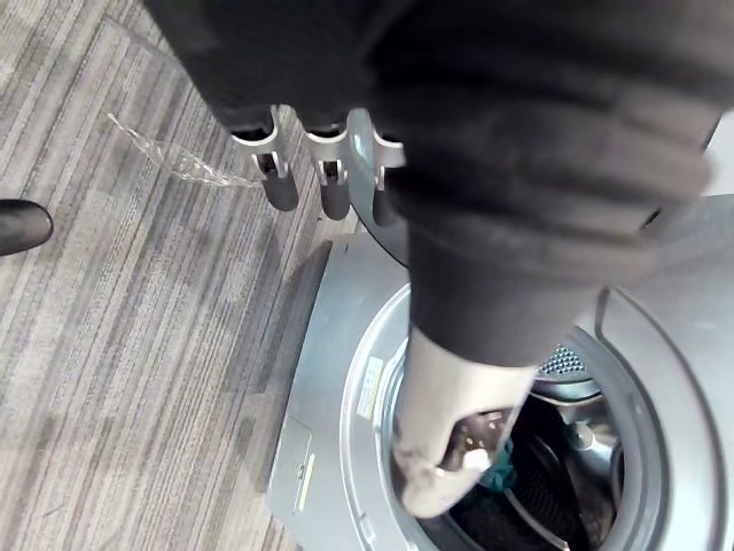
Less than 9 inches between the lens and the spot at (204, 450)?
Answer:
No.
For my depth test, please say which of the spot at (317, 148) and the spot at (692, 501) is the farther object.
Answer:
The spot at (692, 501).
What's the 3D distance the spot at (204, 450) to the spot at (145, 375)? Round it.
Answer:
6 inches.
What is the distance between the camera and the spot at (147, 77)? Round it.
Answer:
20 inches.
